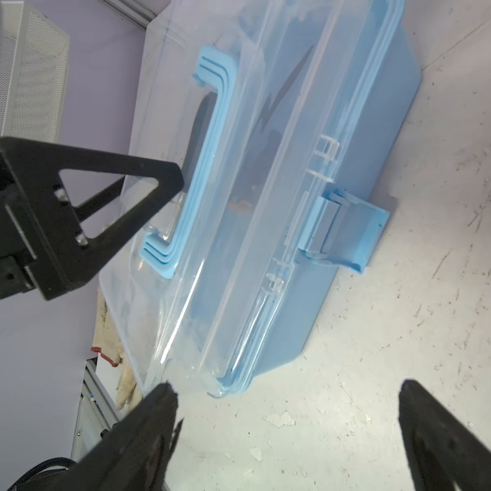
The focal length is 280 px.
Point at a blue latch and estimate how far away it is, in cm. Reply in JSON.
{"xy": [344, 227], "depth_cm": 18.1}
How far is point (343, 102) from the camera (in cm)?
14.6
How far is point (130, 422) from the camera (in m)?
0.08
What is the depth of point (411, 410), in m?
0.09
